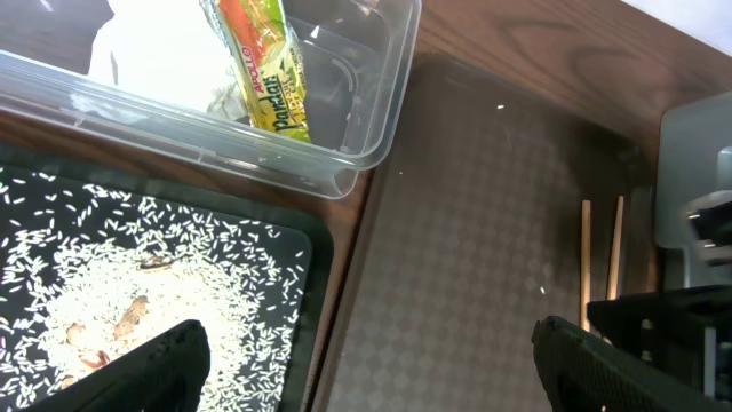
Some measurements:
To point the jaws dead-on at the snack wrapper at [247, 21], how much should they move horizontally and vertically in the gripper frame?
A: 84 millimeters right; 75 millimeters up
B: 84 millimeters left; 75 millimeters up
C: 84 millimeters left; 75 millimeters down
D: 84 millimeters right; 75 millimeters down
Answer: B: 84 millimeters left; 75 millimeters up
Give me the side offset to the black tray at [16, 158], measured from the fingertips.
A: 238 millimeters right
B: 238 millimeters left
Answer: B: 238 millimeters left
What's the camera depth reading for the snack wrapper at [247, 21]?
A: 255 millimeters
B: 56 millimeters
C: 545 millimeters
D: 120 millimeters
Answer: A: 255 millimeters
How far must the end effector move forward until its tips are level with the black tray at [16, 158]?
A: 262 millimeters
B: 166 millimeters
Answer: B: 166 millimeters
